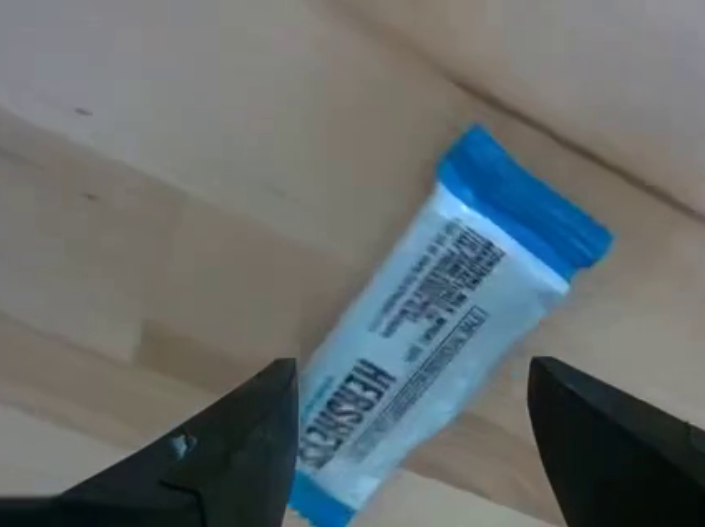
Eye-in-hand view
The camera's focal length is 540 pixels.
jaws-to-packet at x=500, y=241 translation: 1.2 centimetres right, 3.0 centimetres up and 0.1 centimetres forward
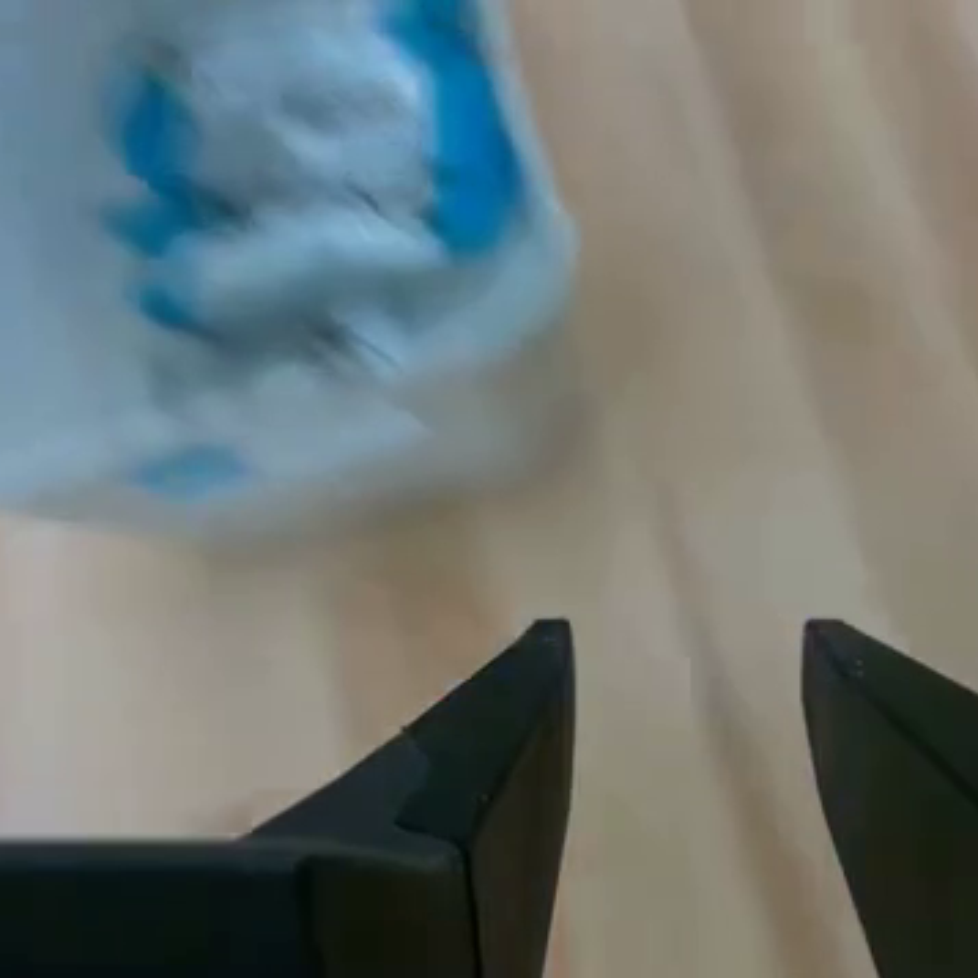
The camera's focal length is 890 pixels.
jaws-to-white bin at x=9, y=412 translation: 14.6 centimetres left, 0.7 centimetres up and 9.6 centimetres forward
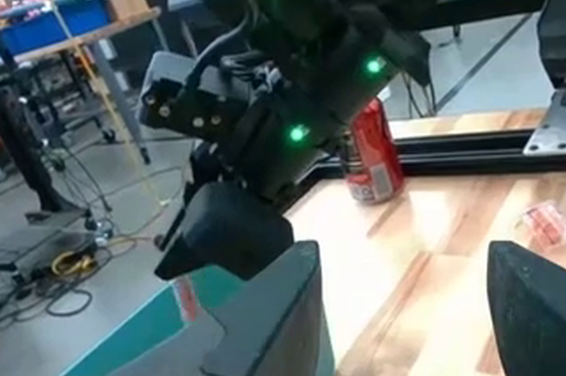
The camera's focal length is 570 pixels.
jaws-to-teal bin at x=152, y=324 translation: 16.7 centimetres left, 20.8 centimetres down and 27.1 centimetres forward
